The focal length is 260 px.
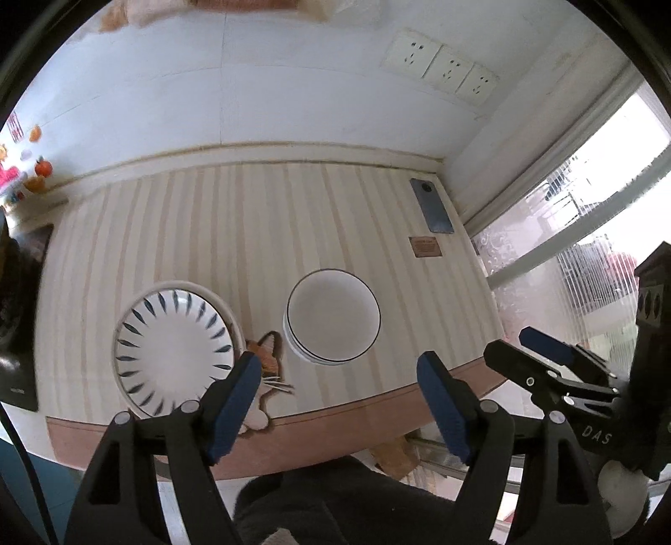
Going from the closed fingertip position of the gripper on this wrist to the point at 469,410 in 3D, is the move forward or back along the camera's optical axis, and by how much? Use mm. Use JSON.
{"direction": "back", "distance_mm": 60}

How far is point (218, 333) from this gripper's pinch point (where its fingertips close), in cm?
22.1

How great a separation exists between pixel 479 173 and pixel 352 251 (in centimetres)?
40.6

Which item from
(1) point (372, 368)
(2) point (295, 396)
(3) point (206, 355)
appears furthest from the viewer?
(1) point (372, 368)

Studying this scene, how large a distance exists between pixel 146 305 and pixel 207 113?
33.3 cm

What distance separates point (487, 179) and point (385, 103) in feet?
1.026

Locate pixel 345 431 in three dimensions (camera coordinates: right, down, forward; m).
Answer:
(0.008, 0.210, 0.328)

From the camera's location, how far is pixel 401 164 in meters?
0.566

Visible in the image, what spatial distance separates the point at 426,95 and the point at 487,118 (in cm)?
19.0

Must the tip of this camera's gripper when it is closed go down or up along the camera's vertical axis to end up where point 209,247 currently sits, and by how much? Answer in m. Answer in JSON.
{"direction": "up", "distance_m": 0.096}

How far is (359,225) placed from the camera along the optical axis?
46.8cm

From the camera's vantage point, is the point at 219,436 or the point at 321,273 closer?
the point at 219,436

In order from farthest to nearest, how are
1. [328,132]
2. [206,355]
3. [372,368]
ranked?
[328,132] > [372,368] > [206,355]

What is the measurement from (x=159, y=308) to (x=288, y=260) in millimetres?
211

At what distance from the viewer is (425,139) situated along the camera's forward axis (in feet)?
1.662

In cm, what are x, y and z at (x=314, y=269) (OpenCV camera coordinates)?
(-4.0, -2.7, 40.8)

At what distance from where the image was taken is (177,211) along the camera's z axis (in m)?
0.364

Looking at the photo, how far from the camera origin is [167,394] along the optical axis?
24.8 centimetres

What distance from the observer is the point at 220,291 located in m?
0.346

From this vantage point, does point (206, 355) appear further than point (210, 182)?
No

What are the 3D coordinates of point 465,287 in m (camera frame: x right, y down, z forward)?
(0.271, 0.003, 0.504)

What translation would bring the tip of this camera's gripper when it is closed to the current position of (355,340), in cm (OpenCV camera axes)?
(1.8, 2.8, 16.4)

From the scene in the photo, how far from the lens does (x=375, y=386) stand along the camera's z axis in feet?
1.205

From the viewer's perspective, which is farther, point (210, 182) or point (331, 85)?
point (210, 182)

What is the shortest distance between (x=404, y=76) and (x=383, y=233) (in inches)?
12.38

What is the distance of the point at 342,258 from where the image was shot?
43.1 centimetres

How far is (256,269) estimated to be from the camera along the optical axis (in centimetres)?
37.6
